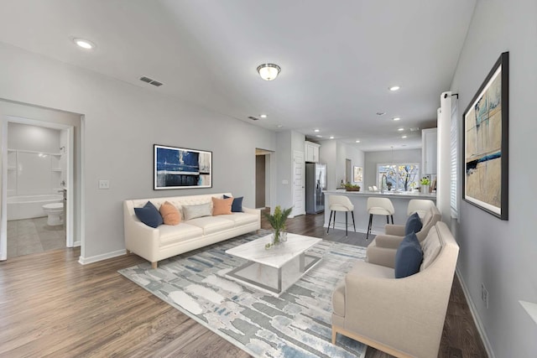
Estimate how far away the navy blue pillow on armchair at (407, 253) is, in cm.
152.1
